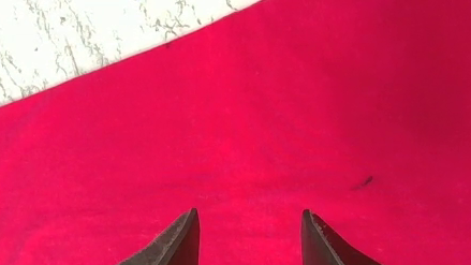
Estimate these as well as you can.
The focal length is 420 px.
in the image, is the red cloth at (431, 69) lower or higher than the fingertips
Higher.
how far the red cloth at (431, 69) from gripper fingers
107 millimeters.
